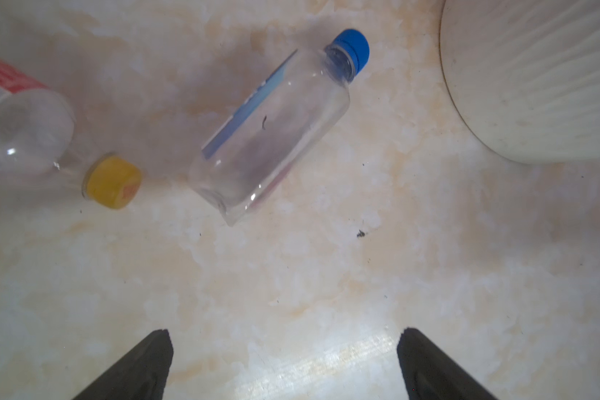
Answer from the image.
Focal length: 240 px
[request] Does the extended centerline of the gripper come within 4.3 cm of the yellow cap located at (114, 181)?
[reply] No
[request] Is the blue cap located at (350, 41) leftward or rightward of the gripper?
[reply] right
[request] How far is the yellow cap located at (114, 181) beyond where the jaws currently end, along the gripper axis (centimetres)? Leave out the unit.
[reply] 7.3
[request] Say whether I should move up or down, in my camera's view, to point at the blue cap located at (350, 41).
[reply] up
